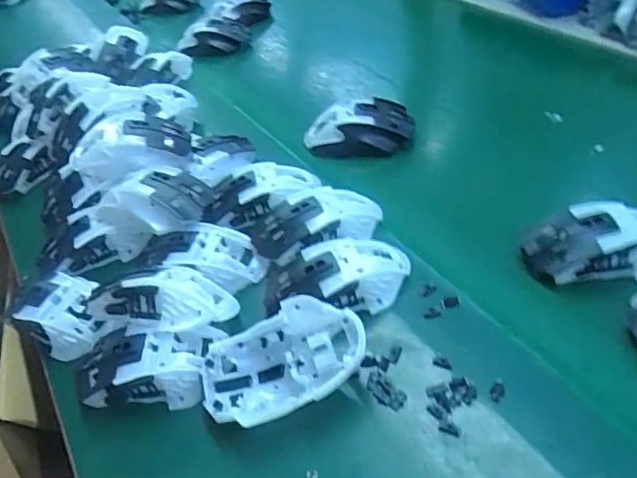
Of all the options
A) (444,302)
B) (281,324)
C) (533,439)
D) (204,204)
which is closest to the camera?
(533,439)

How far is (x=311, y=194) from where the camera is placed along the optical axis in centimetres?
46.2

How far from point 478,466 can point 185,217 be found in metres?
0.30

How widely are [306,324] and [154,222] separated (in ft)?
0.60

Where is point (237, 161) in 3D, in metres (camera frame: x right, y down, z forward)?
(-0.083, -0.078, 0.552)

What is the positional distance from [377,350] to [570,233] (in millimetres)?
174

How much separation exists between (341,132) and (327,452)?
1.118 feet

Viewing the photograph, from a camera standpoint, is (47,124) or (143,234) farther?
(47,124)

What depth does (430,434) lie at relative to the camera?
1.087ft

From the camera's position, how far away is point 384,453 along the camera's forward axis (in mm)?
329

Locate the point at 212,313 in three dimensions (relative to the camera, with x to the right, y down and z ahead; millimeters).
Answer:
(-79, 55, 392)

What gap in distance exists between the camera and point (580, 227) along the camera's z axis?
40.9 centimetres

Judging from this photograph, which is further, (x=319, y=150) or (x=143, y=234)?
(x=319, y=150)

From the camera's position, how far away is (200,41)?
32.58 inches

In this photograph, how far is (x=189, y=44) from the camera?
84.3cm

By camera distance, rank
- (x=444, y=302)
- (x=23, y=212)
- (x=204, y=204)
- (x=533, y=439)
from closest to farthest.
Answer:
(x=533, y=439) → (x=444, y=302) → (x=204, y=204) → (x=23, y=212)

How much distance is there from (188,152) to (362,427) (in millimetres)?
335

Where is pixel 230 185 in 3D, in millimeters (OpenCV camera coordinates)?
(-82, -49, 504)

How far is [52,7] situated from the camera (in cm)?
118.1

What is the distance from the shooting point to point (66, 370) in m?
0.42

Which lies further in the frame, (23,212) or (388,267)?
(23,212)

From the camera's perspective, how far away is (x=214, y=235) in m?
0.46

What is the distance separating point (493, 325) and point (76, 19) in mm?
1099
